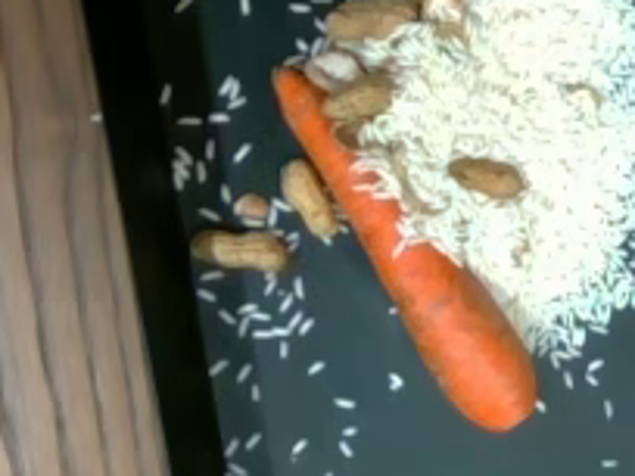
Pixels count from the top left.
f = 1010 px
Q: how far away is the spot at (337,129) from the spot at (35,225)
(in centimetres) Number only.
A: 9.7
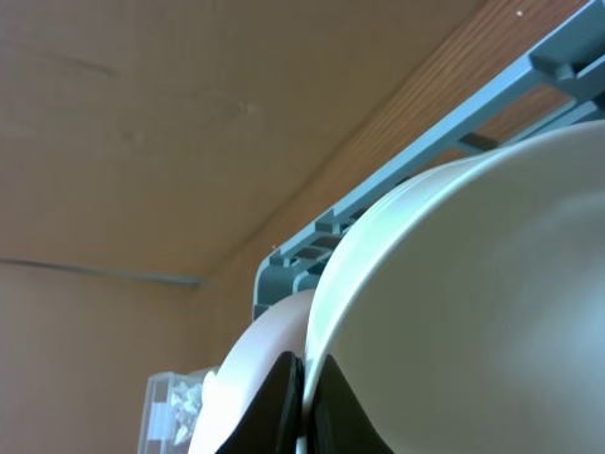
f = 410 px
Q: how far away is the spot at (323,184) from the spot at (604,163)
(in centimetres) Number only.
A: 43.8
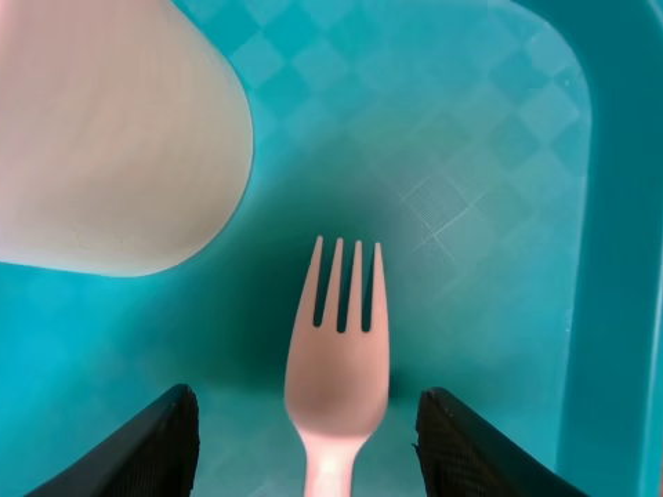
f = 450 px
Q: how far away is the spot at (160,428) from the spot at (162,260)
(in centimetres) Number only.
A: 5.3
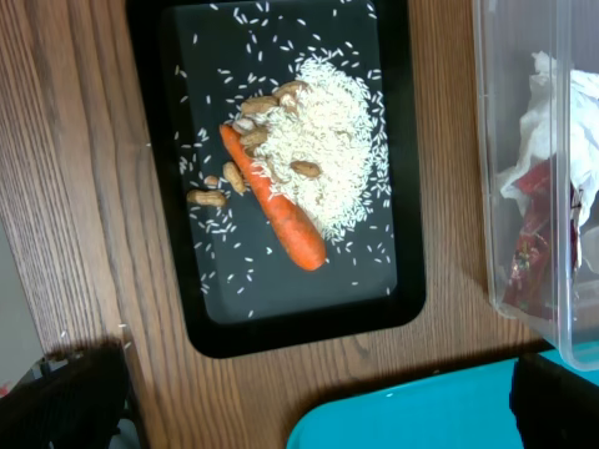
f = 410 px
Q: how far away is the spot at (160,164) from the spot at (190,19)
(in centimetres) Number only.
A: 10.7
